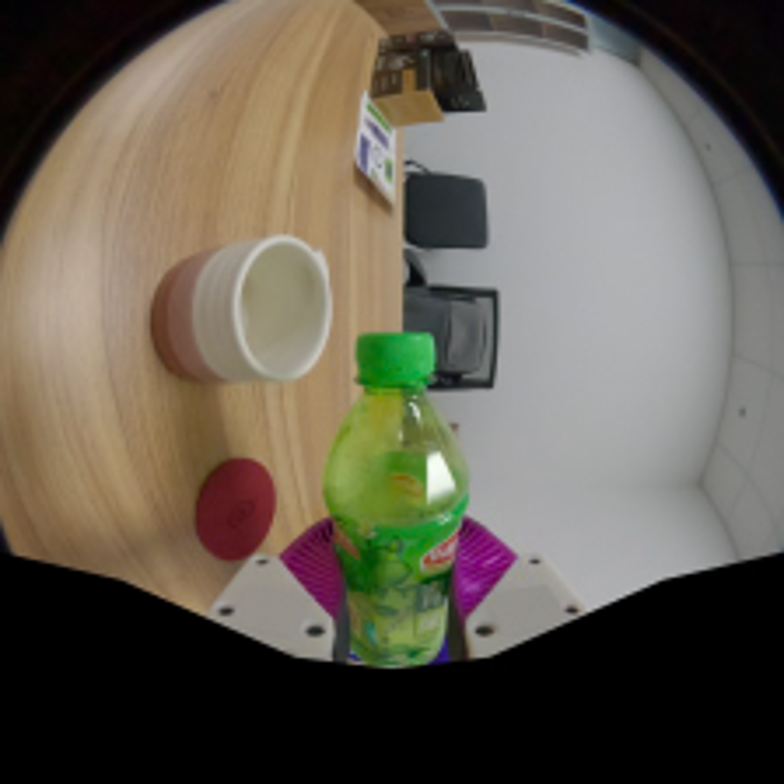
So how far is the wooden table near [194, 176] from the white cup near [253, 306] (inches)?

4.3 inches.

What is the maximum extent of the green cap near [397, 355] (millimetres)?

25 millimetres.

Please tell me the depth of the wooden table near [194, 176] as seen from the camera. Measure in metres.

0.126 metres.

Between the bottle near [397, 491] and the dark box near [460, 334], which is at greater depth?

The dark box.

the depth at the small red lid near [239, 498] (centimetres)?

20.7 centimetres.

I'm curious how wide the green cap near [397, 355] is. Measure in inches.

0.7 inches.

